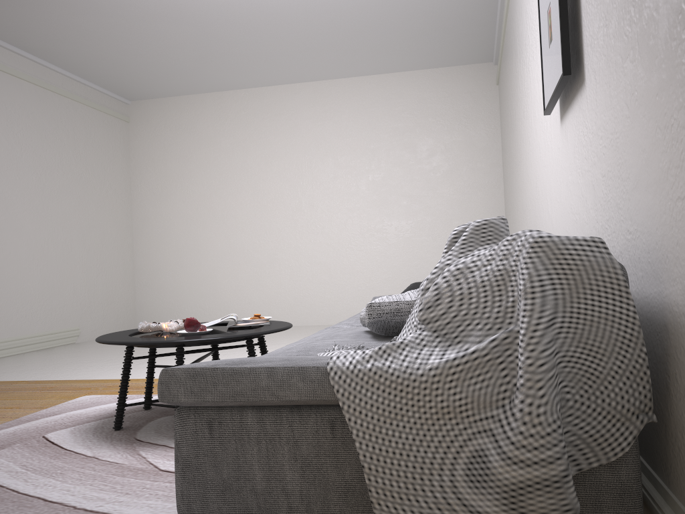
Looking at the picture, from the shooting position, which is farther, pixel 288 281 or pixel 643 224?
pixel 288 281

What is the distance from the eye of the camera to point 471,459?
1.23 metres

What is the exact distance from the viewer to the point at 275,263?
25.9 ft

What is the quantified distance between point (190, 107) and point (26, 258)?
3023 millimetres

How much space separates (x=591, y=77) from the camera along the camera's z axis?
6.30ft

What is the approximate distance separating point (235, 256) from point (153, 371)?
4938 mm

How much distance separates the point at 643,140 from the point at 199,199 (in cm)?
734

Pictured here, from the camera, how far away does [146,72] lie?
718cm

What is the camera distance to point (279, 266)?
25.9ft

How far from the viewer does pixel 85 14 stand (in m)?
5.54

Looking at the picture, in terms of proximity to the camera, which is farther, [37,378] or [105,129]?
[105,129]

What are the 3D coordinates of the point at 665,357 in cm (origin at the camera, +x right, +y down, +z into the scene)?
(66, 22, 130)

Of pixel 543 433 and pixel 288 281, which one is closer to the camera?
pixel 543 433

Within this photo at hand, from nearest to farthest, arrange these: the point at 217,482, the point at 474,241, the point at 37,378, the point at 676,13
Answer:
1. the point at 676,13
2. the point at 217,482
3. the point at 474,241
4. the point at 37,378

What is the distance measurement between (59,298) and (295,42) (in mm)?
3923

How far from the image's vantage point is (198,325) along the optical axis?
2.83 meters

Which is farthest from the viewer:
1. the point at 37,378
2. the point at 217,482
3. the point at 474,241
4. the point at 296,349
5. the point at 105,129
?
the point at 105,129

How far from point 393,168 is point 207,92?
2.77 metres

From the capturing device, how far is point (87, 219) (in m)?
7.31

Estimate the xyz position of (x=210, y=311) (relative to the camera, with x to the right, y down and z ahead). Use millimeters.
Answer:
(-2119, 733, 8061)

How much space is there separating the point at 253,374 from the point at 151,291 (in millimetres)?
7382

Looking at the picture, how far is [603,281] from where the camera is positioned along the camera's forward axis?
49.0 inches

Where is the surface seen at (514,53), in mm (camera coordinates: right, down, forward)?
(1207, -1663, 4840)
